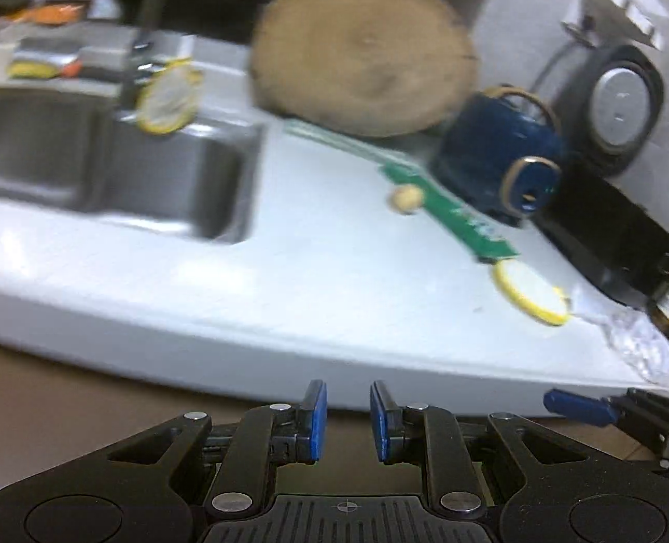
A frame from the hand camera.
the spot at [154, 242] depth (from camera) ... 0.264 m.
depth to the spot at [318, 120] ... 0.636 m.
the spot at [226, 409] → the spot at [319, 90] length ... 0.544 m.
which farther the spot at [26, 248] vs the spot at [319, 90] ... The spot at [319, 90].
the spot at [233, 396] depth estimate ... 0.244 m.
